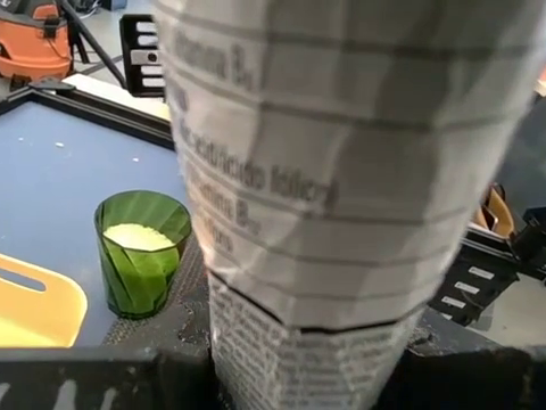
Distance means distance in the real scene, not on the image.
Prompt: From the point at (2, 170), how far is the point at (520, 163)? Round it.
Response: Approximately 173 centimeters.

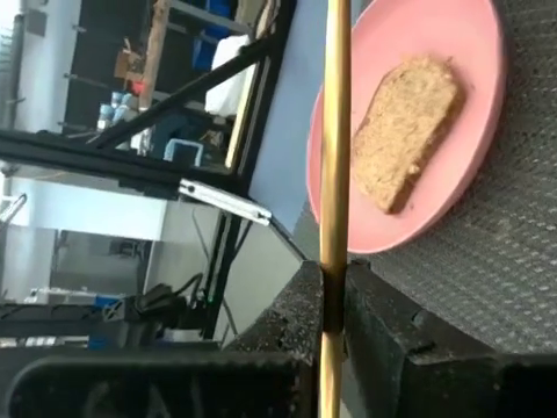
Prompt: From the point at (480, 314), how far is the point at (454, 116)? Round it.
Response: Approximately 12 centimeters.

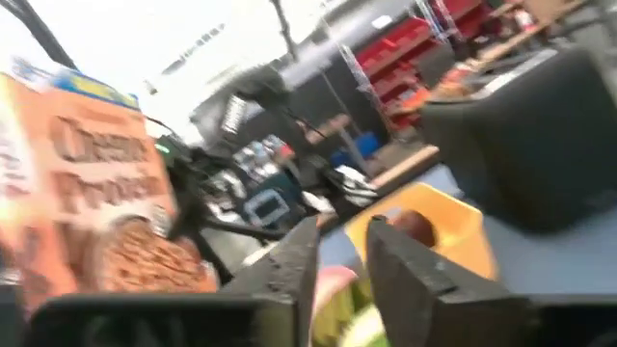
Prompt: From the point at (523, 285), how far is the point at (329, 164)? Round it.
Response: Approximately 54 centimeters.

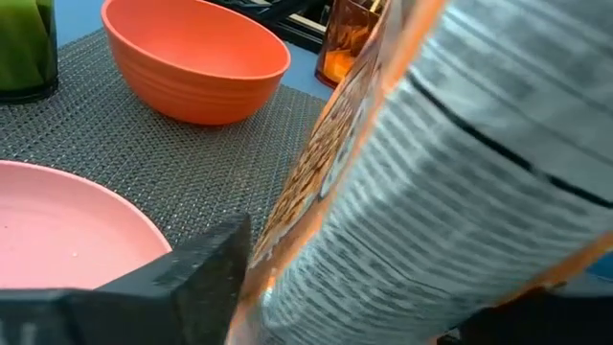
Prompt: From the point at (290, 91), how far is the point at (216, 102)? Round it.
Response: Approximately 18 centimeters.

